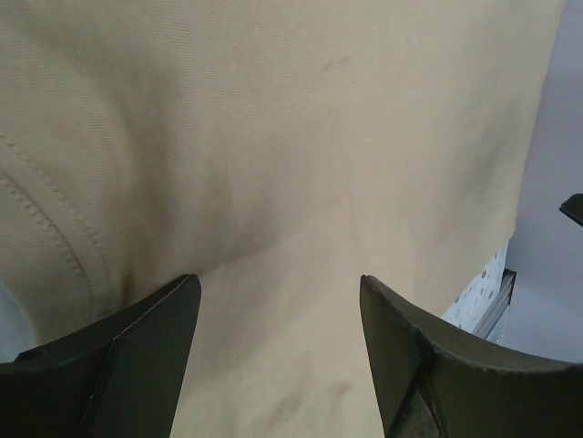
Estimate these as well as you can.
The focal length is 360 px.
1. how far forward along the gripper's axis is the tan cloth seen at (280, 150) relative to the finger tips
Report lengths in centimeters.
Around 5.6 cm to go.
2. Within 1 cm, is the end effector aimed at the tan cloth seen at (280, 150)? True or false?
false
